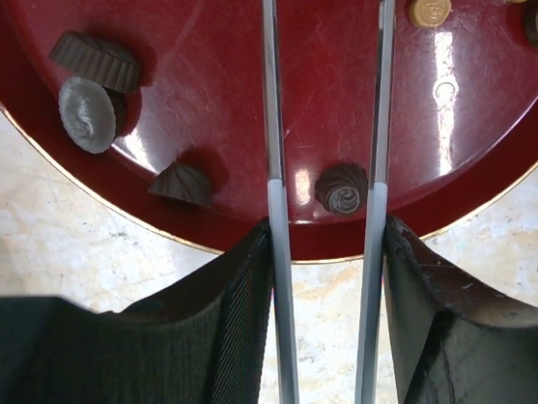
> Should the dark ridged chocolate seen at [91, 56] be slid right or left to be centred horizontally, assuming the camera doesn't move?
right
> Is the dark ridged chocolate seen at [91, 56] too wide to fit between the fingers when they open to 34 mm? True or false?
false
